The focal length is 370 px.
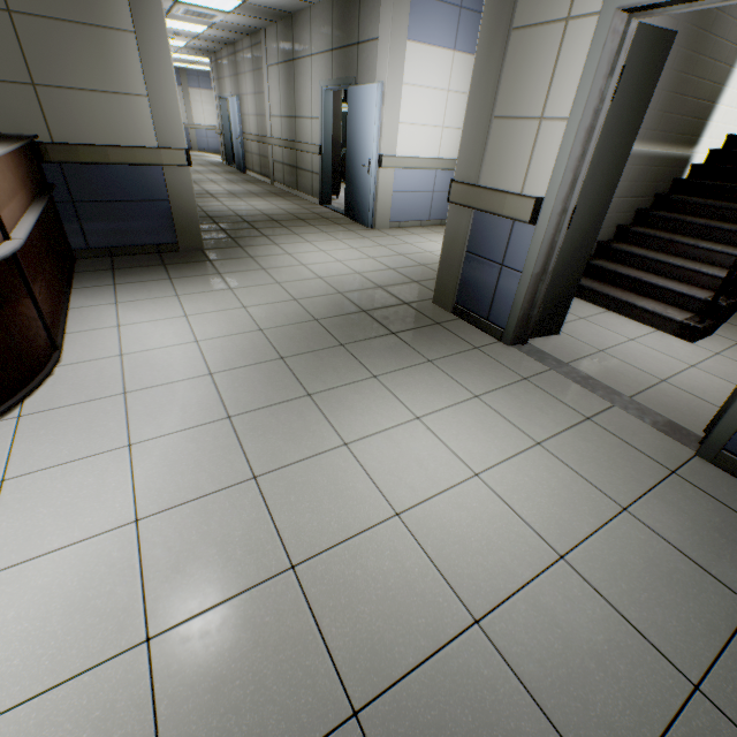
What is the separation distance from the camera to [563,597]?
1421 millimetres

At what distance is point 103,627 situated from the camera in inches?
48.6

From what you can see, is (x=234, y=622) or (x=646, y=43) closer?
(x=234, y=622)

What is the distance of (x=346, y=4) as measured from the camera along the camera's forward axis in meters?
5.86

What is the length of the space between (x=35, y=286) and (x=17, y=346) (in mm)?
571

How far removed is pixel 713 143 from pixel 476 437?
5.68 m

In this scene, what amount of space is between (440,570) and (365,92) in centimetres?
659

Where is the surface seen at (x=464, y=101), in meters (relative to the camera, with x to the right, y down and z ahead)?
(1.63, -4.52, 6.25)

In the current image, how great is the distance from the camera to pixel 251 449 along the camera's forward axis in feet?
6.39

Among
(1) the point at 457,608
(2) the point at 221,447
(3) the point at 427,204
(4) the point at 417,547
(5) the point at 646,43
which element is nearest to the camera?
(1) the point at 457,608

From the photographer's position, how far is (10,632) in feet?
3.94

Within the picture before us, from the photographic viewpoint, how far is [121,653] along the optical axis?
3.86 feet

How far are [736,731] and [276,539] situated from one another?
161cm

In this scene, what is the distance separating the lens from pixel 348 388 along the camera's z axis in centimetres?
247

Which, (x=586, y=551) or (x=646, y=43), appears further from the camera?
(x=646, y=43)

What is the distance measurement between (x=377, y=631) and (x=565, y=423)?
170 cm

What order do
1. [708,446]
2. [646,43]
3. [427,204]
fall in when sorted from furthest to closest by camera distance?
1. [427,204]
2. [646,43]
3. [708,446]

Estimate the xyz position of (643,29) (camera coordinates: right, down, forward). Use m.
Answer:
(1.61, -1.99, 2.16)

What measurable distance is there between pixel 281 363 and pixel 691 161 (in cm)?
578

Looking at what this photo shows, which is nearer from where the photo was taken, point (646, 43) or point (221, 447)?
point (221, 447)

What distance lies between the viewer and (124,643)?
120 cm

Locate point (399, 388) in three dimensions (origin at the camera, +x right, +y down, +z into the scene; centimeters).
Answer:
(21, 14, 251)

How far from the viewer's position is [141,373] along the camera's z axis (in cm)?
245
